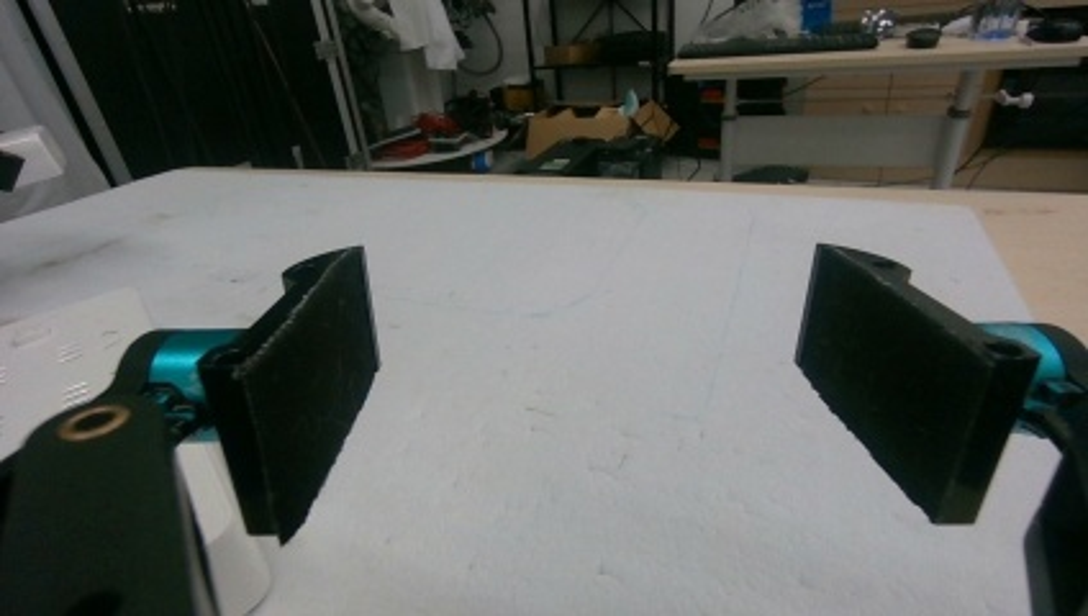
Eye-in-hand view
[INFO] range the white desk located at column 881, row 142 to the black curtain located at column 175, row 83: 73.7 inches
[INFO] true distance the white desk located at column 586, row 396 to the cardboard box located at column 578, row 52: 122.7 inches
